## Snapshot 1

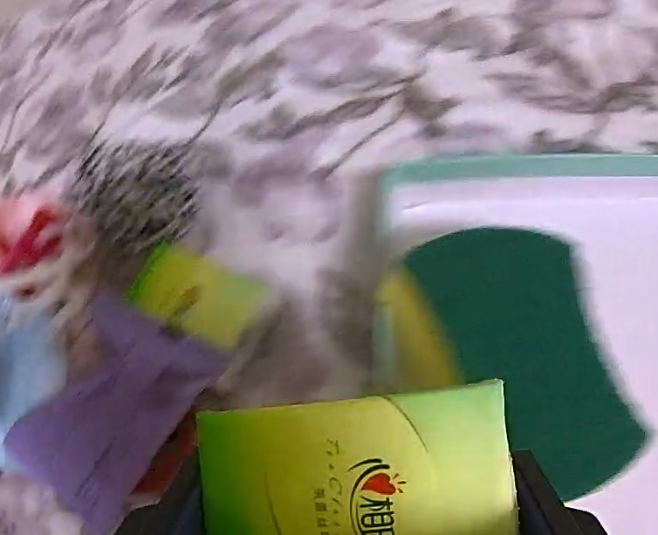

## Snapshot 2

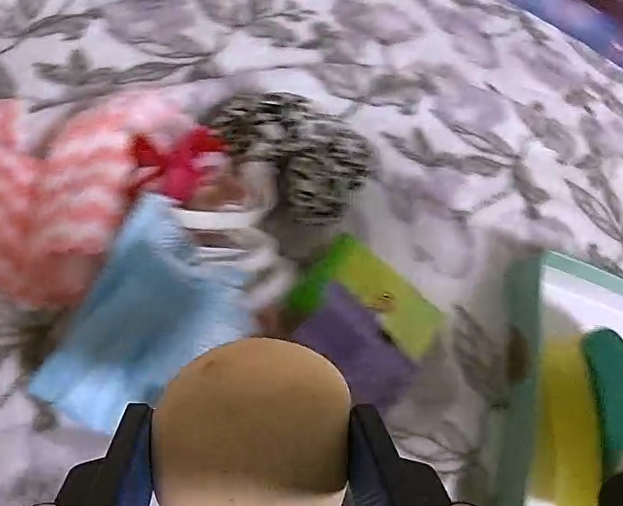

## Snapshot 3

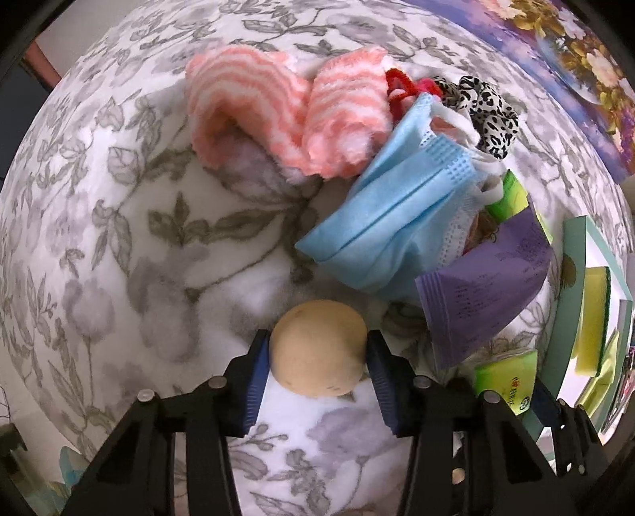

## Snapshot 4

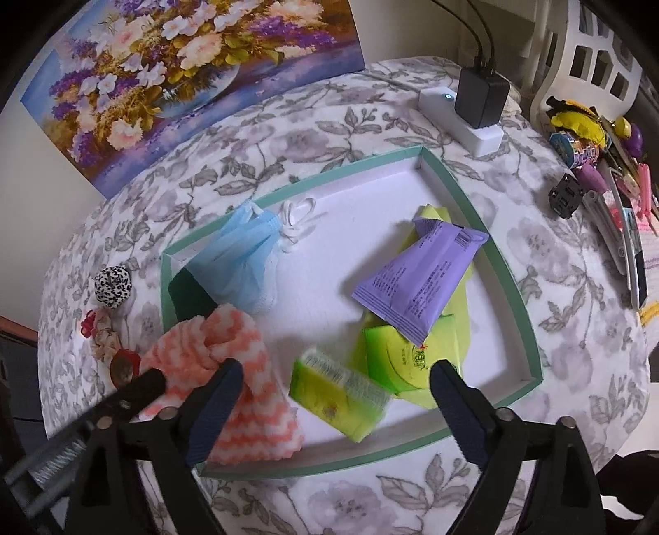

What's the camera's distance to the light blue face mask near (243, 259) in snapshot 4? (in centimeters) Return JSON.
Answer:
{"result_cm": 17.4}
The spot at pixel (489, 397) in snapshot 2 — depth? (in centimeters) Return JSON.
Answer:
{"result_cm": 25.3}
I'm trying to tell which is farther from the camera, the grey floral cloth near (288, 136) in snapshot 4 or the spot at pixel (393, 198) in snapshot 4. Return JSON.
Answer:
{"result": "grey floral cloth near (288, 136) in snapshot 4"}
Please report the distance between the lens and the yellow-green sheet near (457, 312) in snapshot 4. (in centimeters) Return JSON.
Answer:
{"result_cm": 16.6}
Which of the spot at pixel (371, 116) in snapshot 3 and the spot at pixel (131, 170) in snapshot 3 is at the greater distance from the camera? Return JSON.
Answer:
{"result": "spot at pixel (131, 170) in snapshot 3"}
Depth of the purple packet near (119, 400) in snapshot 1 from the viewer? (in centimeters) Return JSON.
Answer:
{"result_cm": 18.6}
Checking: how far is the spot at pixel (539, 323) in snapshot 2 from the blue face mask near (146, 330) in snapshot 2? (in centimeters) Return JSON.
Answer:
{"result_cm": 18.3}
